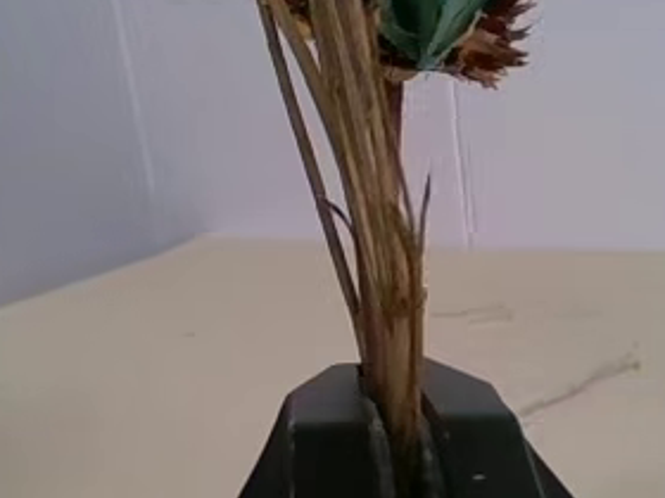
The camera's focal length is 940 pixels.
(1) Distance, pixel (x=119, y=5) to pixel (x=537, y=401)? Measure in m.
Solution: Roughly 0.582 m in a straight line.
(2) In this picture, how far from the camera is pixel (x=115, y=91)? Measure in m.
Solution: About 0.890 m from the camera.
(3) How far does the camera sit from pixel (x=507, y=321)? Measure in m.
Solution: Roughly 0.553 m from the viewpoint.
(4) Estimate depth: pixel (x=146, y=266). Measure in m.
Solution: Its depth is about 0.840 m.
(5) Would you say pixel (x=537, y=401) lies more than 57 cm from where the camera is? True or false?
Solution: false
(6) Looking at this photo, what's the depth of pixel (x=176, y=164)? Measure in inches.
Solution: Maybe 34.5 in.
